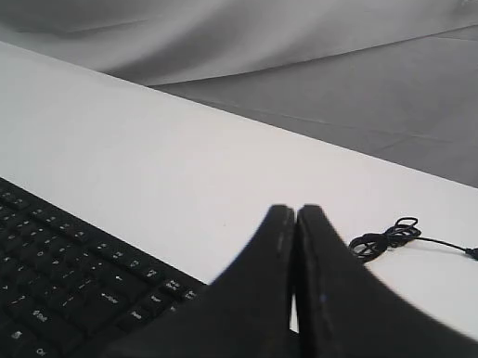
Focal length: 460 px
The keyboard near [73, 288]: does the gripper go up or down in its camera picture to point straight at it? Tell me briefly. Answer: Looks like down.
Tell me which way, left or right, the TCP should go for the keyboard. Tell me briefly. Answer: I'd say left.
After going 0.1 metres forward, am I still short of the keyboard? Answer yes or no. Answer: yes
